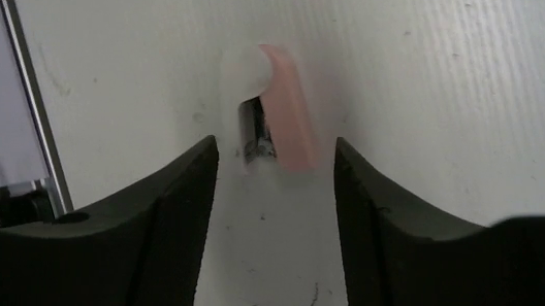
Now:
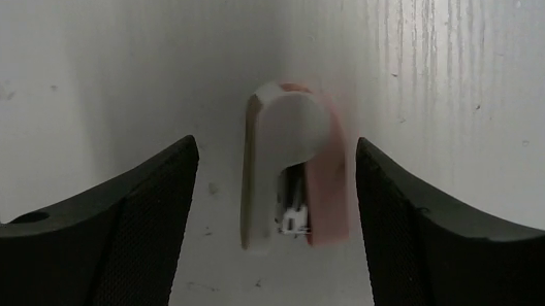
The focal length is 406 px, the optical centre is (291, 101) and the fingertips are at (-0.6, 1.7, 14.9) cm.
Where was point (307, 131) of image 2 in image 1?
[255, 73]
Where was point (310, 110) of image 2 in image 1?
[254, 58]
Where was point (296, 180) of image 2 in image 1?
[260, 114]
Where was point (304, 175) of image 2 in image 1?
[262, 108]
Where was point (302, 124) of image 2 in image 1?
[251, 67]
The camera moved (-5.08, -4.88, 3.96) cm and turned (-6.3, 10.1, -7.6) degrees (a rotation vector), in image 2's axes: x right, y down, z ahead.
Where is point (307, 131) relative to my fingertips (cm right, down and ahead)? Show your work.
Same point in image 1: (255, 73)
Lens distortion: small
With the camera's turn undone = (255, 73) rotated by (6.3, -10.1, 7.6) degrees = (187, 16)
Parallax in x = 187 − 307 = -120 px
Pixels from centre = 187 − 291 = -104 px
Depth = (focal length × move right − pixels from centre × move ahead) / parallax = (406 × (-5.08) − (-104) × 3.96) / (-120) = (-2062.48 − (-411.84)) / (-120) = -1650.64 / (-120) = 13.8 cm
Right of the camera = (x − centre x) × depth / focal length = (307 − 291) × 13.8 / 406 = 0.5 cm
Down from the camera = (y − centre y) × depth / focal length = (131 − 101) × 13.8 / 406 = 1.0 cm
Offset = (right, down, depth) − fingertips = (0.5, 1.0, 13.8) − (-0.6, 1.7, 14.9) = (1.1, -0.7, -1.1) cm
Would closing now pinch that exact spot? maybe
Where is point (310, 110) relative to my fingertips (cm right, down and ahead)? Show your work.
Same point in image 1: (254, 58)
Lens distortion: small
With the camera's turn undone = (254, 58) rotated by (6.3, -10.1, 7.6) degrees = (188, 0)
Parallax in x = 188 − 310 = -122 px
Pixels from centre = 188 − 291 = -103 px
Depth = (focal length × move right − pixels from centre × move ahead) / parallax = (406 × (-5.08) − (-103) × 3.96) / (-122) = (-2062.48 − (-407.88)) / (-122) = -1654.6 / (-122) = 13.6 cm
Right of the camera = (x − centre x) × depth / focal length = (310 − 291) × 13.6 / 406 = 0.6 cm
Down from the camera = (y − centre y) × depth / focal length = (110 − 101) × 13.6 / 406 = 0.3 cm
Offset = (right, down, depth) − fingertips = (0.6, 0.3, 13.6) − (-0.6, 1.7, 14.9) = (1.2, -1.4, -1.3) cm
Would closing now pinch that exact spot? no
